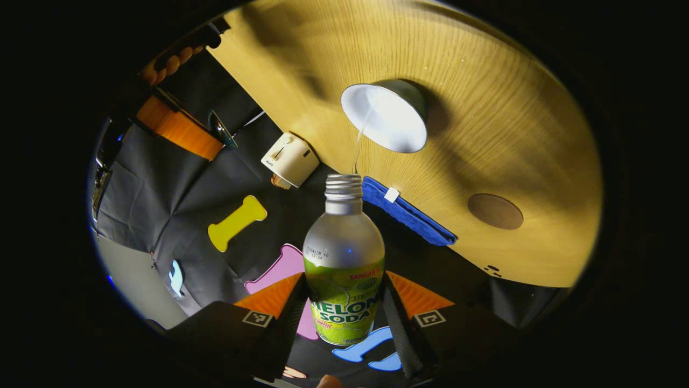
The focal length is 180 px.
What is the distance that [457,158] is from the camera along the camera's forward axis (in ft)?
0.541

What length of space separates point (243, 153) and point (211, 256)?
0.510 m

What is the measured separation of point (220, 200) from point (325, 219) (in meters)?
0.699

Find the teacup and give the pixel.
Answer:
(385,117)

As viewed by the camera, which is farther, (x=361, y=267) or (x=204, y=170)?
(x=204, y=170)

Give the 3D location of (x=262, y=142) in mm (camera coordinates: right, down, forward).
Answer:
(-352, -270, 649)

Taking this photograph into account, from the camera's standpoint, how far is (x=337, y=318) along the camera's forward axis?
10.0 centimetres

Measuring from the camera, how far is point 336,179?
107 millimetres

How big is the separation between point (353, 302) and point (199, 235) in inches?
30.95

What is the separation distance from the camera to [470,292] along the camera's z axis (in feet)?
1.324

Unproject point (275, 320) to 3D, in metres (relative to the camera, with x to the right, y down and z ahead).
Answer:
(-0.037, 0.074, 0.063)

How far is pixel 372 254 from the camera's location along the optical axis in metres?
0.100

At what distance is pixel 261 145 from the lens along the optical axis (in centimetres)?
64.8

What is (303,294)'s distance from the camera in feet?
0.363

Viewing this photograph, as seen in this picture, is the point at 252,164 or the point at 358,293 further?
the point at 252,164

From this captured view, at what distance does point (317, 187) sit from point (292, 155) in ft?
0.492

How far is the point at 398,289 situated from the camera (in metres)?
0.101

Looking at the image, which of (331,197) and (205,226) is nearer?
(331,197)

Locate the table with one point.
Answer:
(517, 108)

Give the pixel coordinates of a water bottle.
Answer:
(344,264)
